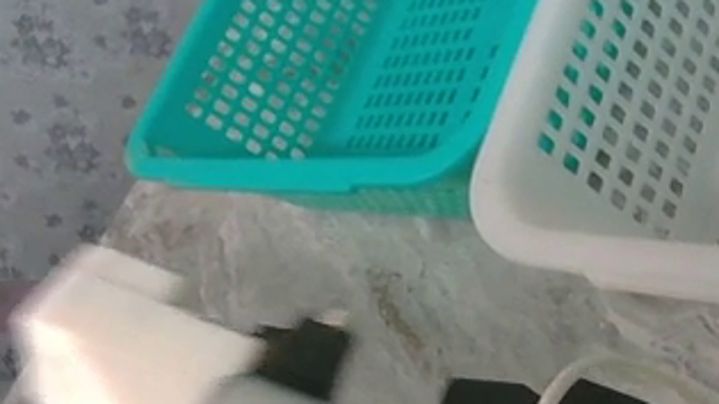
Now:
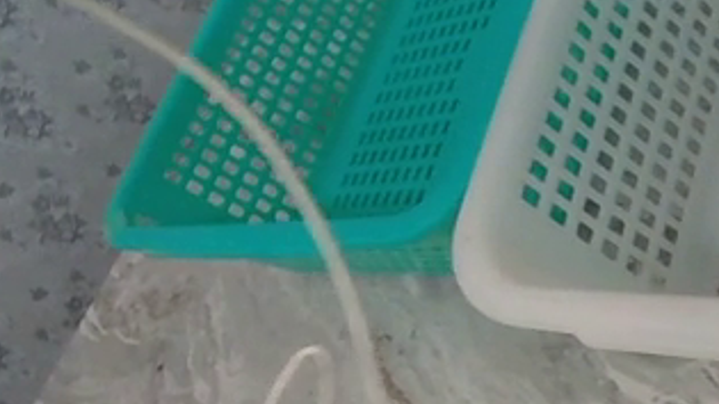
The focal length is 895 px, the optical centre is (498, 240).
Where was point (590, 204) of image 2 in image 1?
[601, 154]
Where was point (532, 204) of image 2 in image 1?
[547, 151]
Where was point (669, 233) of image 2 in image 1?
[675, 187]
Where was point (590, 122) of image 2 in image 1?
[605, 75]
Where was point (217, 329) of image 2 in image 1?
[230, 262]
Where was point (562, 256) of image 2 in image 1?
[573, 202]
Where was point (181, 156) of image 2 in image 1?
[202, 90]
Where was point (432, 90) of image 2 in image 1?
[449, 37]
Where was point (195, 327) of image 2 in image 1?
[208, 258]
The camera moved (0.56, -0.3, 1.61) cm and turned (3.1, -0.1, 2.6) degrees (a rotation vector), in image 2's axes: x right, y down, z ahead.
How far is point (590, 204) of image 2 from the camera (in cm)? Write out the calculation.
Match in image 1: (601, 154)
Lens distortion: small
Without the rotation = (601, 154) rotated by (-3.1, 0.1, -2.6) degrees = (599, 198)
Shift in x = 599 - 590 = 9 px, too small to triangulate
Depth ≈ 33.2 cm
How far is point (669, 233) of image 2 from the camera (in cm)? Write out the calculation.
Match in image 1: (675, 187)
Lens distortion: small
Without the rotation = (675, 187) rotated by (-3.1, 0.1, -2.6) degrees = (675, 227)
Shift in x = 675 - 669 = 6 px, too small to triangulate
Depth ≈ 35.6 cm
